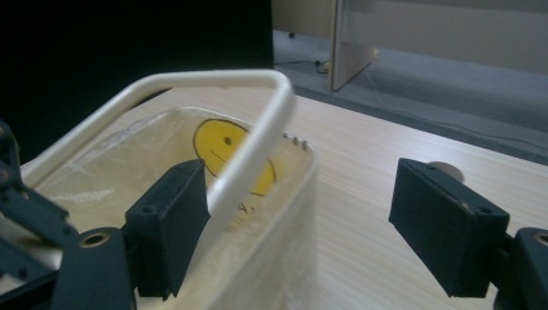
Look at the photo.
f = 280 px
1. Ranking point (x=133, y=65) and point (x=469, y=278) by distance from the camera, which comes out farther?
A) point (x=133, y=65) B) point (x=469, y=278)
A) point (x=133, y=65)
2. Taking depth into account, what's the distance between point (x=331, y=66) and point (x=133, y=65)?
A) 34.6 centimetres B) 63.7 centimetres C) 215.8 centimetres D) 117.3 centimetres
D) 117.3 centimetres
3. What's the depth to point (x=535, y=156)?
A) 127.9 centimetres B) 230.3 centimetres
A) 127.9 centimetres
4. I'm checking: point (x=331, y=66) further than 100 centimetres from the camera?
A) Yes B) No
A) Yes
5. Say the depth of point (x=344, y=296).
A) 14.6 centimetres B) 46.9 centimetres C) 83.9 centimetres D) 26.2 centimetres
D) 26.2 centimetres
